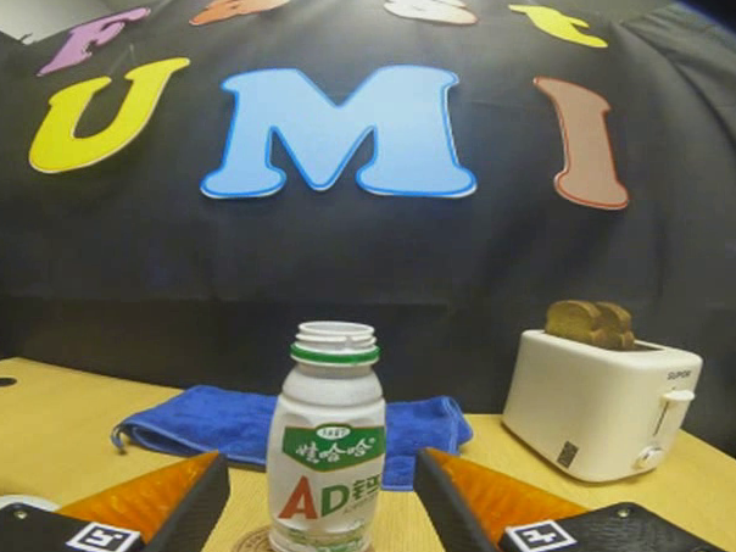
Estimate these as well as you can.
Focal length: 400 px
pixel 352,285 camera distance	20.7 inches
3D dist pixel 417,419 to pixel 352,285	8.4 inches
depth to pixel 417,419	15.9 inches
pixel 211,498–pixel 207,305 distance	18.2 inches
